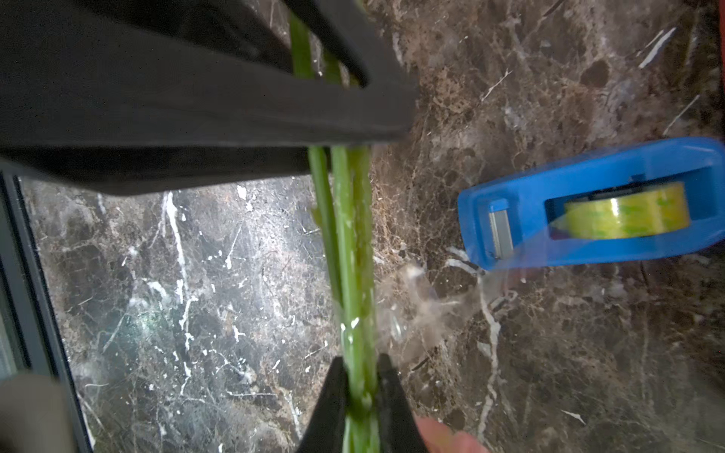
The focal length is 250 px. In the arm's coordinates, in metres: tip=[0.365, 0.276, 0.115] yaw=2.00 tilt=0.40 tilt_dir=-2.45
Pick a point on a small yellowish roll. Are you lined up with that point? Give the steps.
Small yellowish roll: pixel (648, 213)
Going straight down, the gripper lands at: (363, 369)
Error right in the picture ≈ 0.124 m
Error up in the picture ≈ 0.055 m
Picture right, in the arm's axes = (cos(yaw), sin(yaw)) = (cos(2.00), sin(2.00)) = (-0.416, 0.909)
Picture up, in the arm's axes = (-sin(yaw), cos(yaw)) = (-0.909, -0.416)
Move = error right × picture right + error up × picture up = 0.124 × (-0.416, 0.909) + 0.055 × (-0.909, -0.416) = (-0.102, 0.090) m
Goal = tip + move = (0.365, 0.276) + (-0.102, 0.090) = (0.263, 0.366) m
Length of the move = √((-0.102)² + 0.090²) = 0.136 m
Lined up (within 0.02 m)? 0.136 ≥ 0.02, so no
